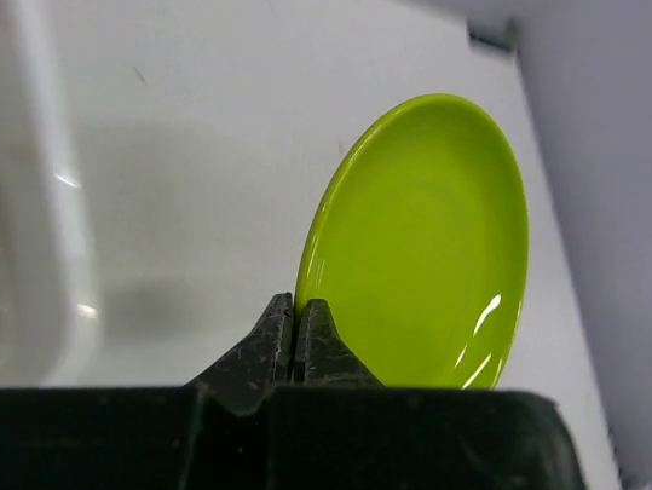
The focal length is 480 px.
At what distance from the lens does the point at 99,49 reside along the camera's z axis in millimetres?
379

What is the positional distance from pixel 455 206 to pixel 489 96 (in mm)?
547

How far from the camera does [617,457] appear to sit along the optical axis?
715mm

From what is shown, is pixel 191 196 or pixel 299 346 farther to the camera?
pixel 191 196

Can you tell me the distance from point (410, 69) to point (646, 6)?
0.36m

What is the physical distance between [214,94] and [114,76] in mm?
86

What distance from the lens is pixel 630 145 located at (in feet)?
2.24

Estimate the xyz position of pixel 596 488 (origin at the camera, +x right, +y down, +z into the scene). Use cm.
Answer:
(36.2, 32.4, 62.5)

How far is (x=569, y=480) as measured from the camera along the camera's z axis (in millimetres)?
31

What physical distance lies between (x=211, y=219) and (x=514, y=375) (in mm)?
416

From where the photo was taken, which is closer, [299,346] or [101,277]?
[299,346]

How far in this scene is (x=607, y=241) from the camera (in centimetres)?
71.2

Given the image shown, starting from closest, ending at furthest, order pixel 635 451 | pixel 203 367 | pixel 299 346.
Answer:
pixel 299 346, pixel 203 367, pixel 635 451

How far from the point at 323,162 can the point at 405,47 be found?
0.23 metres

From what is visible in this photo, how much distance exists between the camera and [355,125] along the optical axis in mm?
521

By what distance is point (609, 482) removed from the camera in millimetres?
642

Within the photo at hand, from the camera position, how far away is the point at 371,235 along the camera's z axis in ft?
0.58

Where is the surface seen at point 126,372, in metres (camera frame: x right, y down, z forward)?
(-0.144, 0.092, 0.337)

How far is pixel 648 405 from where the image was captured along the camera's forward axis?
2.229ft

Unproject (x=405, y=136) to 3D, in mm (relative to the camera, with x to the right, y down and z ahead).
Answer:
(30, -41, 179)

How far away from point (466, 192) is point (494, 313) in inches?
2.44

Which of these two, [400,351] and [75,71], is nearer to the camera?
[400,351]

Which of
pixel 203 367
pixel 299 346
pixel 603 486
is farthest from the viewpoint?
pixel 603 486
